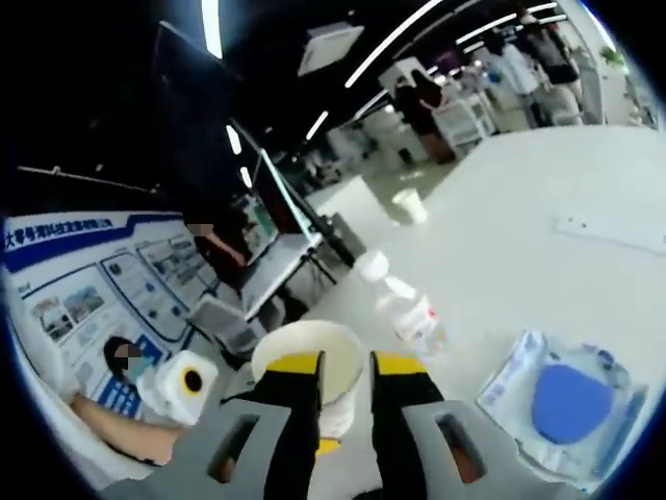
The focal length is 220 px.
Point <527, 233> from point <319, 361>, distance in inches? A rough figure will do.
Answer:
16 inches
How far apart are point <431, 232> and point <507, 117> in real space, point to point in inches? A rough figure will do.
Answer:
154 inches
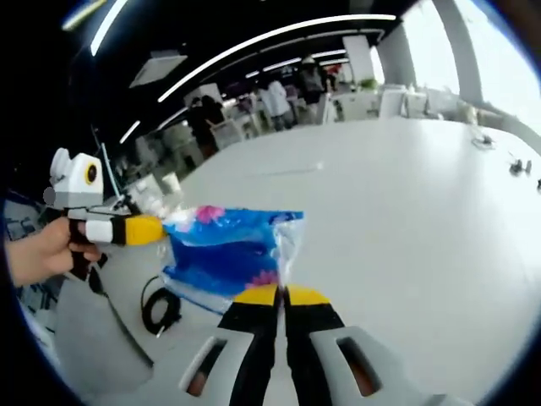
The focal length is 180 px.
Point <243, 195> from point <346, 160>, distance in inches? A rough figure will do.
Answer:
13 inches
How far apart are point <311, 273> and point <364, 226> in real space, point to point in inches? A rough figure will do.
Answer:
5 inches
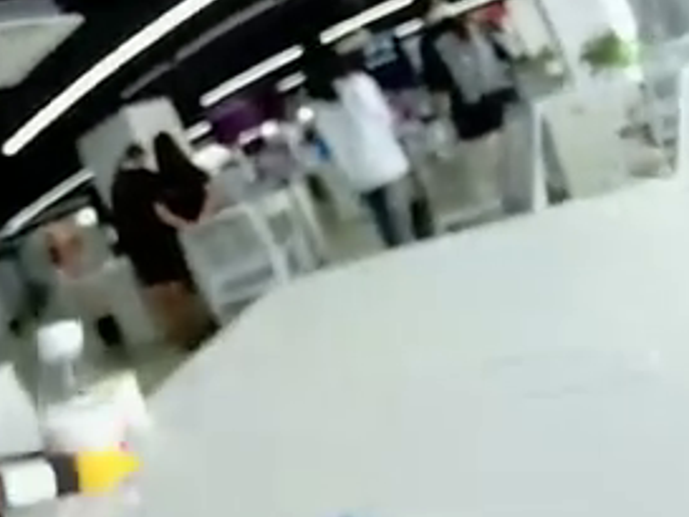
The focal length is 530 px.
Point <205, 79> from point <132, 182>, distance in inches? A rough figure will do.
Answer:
92 inches
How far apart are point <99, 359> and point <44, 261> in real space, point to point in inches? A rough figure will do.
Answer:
45 inches
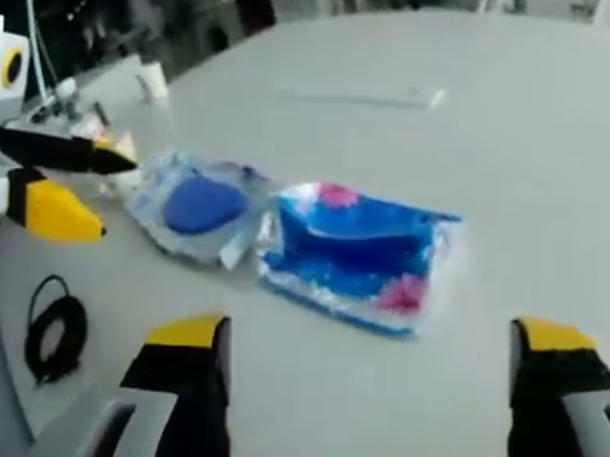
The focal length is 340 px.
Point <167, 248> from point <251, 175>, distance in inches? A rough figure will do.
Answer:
5 inches
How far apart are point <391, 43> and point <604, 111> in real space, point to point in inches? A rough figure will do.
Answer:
18 inches
